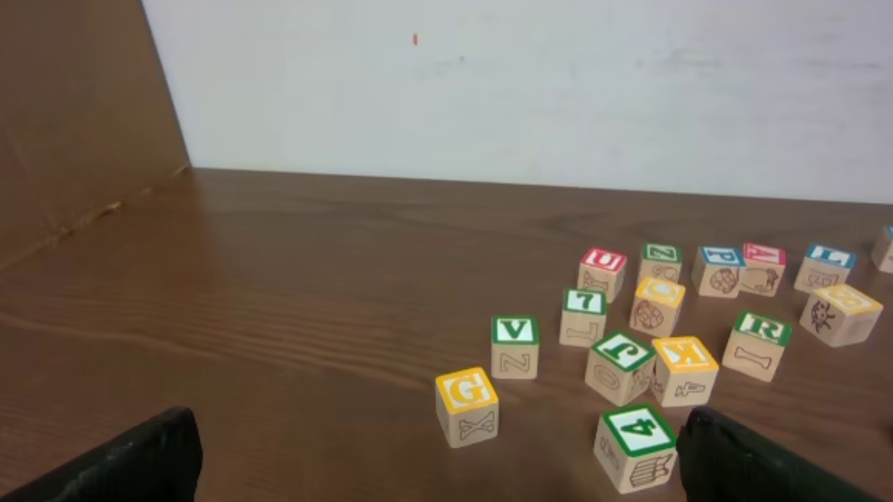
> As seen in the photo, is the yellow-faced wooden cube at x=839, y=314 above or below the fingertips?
above
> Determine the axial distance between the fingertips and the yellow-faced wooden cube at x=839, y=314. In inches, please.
approx. 8.6 inches
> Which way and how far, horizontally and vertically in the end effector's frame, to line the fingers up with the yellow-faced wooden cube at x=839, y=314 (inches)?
10.9 inches right and 4.4 inches down
